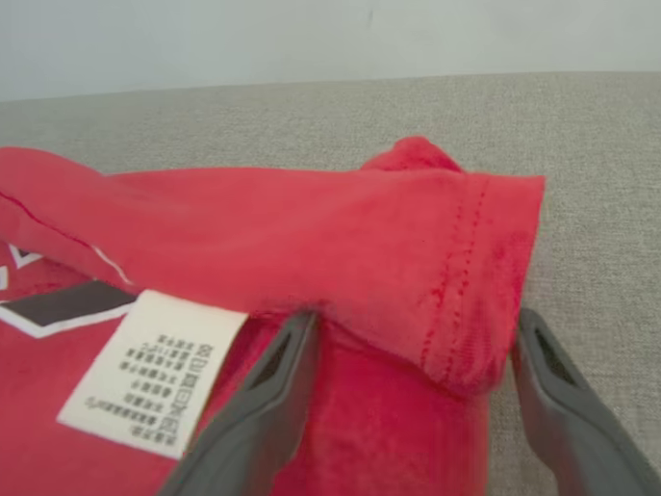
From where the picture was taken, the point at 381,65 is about 20.9 inches away.
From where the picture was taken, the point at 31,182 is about 6.9 inches away.
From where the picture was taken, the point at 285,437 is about 3.4 inches away.
